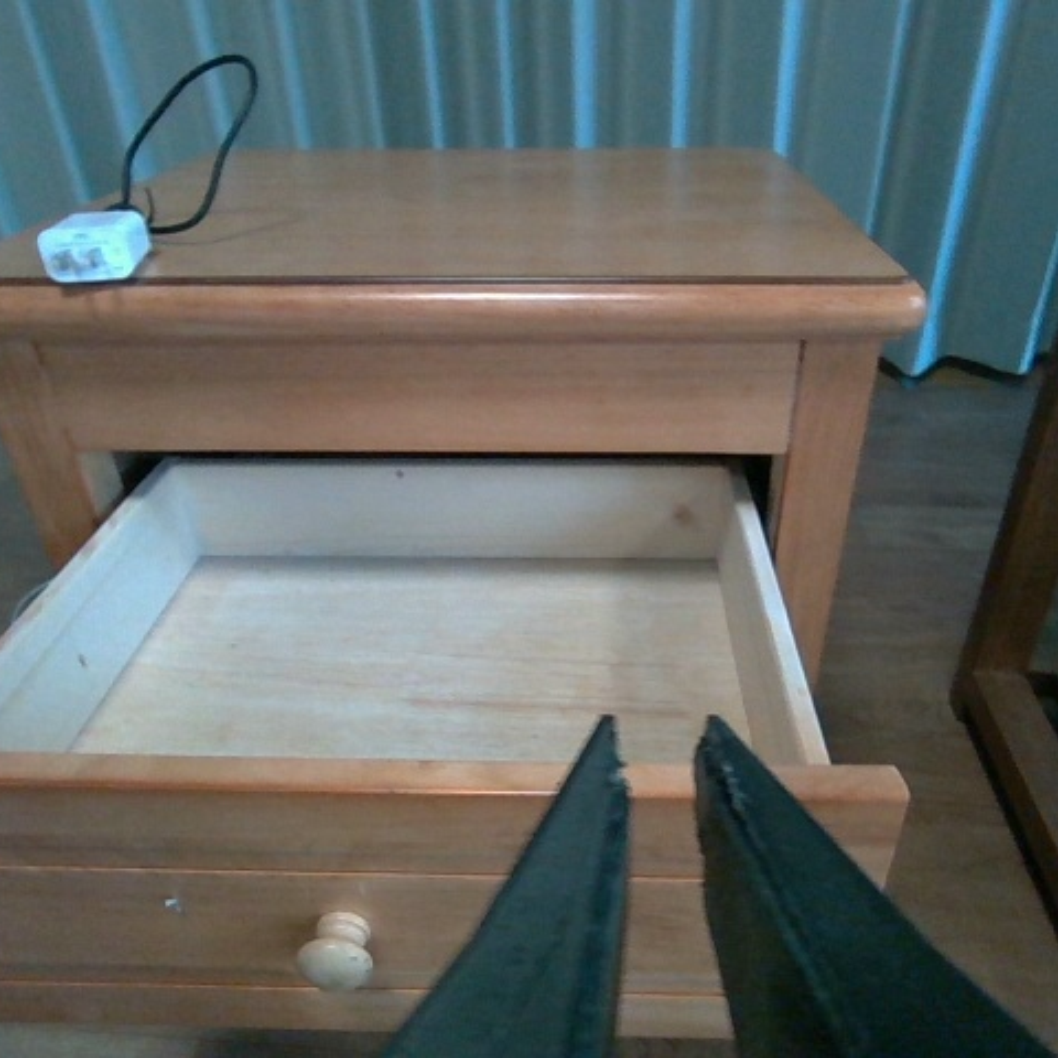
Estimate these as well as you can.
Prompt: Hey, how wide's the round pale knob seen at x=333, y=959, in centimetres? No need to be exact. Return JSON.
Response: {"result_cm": 2}

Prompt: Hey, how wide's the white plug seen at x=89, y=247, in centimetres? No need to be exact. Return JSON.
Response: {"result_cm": 5}

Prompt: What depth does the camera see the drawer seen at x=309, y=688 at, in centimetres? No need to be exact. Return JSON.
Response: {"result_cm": 46}

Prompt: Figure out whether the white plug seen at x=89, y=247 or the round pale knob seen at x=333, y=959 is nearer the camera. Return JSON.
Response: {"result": "round pale knob"}

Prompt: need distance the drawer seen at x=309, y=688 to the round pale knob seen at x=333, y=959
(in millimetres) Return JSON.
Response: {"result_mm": 188}

